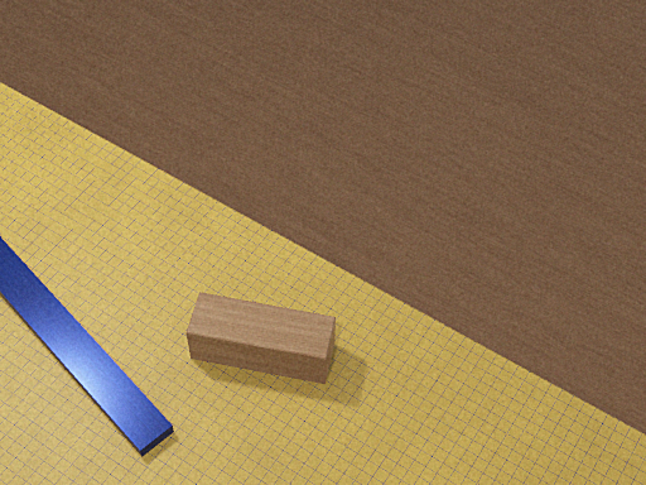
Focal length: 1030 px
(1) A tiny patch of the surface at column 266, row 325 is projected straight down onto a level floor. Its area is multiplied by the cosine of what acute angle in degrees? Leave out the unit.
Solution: 0
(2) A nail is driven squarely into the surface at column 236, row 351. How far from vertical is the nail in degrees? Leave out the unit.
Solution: 90
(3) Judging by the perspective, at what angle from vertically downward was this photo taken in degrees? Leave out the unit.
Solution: 36
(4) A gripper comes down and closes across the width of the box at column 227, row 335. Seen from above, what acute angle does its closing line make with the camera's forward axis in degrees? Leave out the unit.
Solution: 12
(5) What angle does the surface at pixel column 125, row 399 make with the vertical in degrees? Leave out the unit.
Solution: 90
